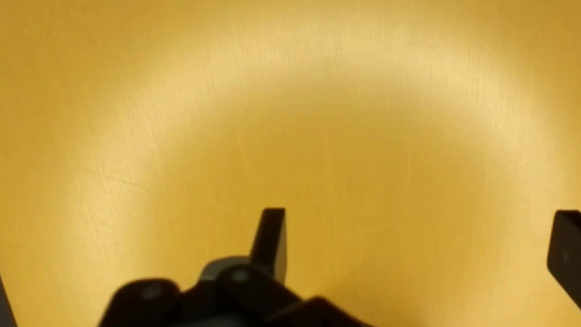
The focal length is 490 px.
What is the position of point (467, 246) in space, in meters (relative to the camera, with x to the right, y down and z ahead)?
(0.251, 0.117, 0.686)

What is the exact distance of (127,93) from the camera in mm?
591

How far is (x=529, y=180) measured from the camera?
2.083 ft

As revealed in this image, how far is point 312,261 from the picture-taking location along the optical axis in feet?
2.303

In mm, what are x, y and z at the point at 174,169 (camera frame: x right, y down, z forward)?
(-145, 7, 635)

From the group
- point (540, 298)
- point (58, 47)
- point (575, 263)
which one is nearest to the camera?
point (575, 263)

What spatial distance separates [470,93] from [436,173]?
11.3 centimetres

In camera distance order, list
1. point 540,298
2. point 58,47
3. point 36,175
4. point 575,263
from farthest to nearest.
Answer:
point 540,298 > point 36,175 > point 58,47 > point 575,263

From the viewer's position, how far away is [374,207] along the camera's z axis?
0.659m

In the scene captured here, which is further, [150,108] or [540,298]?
[540,298]

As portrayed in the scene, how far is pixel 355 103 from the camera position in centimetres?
59.0

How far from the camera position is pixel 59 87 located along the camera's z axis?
1.933ft

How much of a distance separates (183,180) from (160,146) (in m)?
0.054

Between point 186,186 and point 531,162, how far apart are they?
0.447 metres

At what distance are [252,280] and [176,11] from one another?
1.594 ft

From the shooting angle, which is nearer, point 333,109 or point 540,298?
point 333,109

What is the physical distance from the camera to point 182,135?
24.20 inches

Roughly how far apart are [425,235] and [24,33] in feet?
1.793

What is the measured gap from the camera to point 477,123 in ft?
1.963

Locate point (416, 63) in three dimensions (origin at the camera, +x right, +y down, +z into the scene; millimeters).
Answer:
(146, -116, 565)

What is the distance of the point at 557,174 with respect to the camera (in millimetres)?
630

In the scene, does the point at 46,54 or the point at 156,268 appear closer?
the point at 46,54

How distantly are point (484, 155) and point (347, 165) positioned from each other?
177mm
